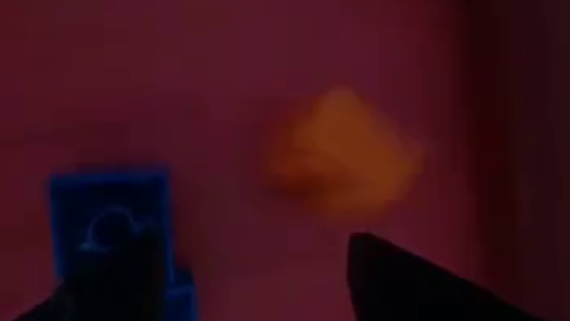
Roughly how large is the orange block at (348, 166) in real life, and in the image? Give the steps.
Real size ≈ 4.4 cm
Opposite edges: (294, 121), (391, 202)
Size in pixels = √((391 - 294)² + (202 - 121)²) = 126 px
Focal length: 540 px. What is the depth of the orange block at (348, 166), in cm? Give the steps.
Depth = focal length · real size / size in pixels = 540 · 4.4 / 126 = 18.9 cm
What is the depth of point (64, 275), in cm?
14.9
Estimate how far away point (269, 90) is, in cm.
17.2
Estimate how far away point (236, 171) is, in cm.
17.5
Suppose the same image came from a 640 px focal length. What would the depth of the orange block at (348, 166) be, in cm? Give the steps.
Depth = focal length · real size / size in pixels = 640 · 4.4 / 126 = 22.3 cm
